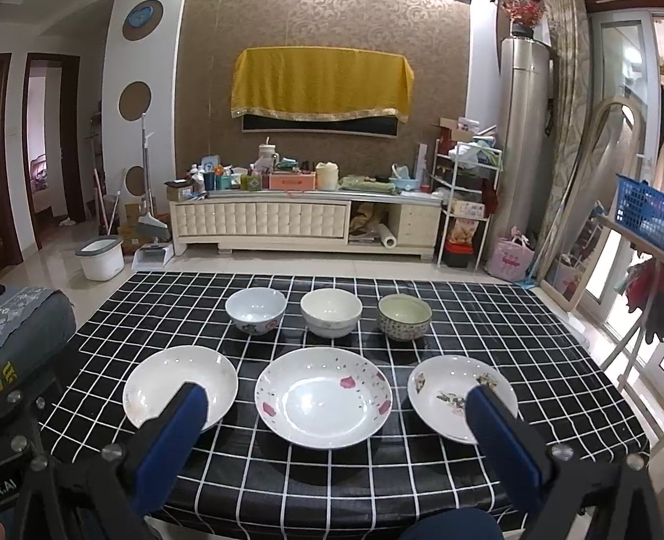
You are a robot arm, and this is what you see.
Let me check the distance from the surface at x=139, y=403 to the surface at x=277, y=167. Report lengths in m.
Roughly 1.68m.
how about the surface at x=277, y=167, is it farther than 1m from the camera
Yes.
how far away is the surface at x=169, y=534 from the camera in this shot
Report lengths in m.
Roughly 0.43m.
Is the surface at x=181, y=95 more in the foreground than the surface at x=565, y=146?
No.
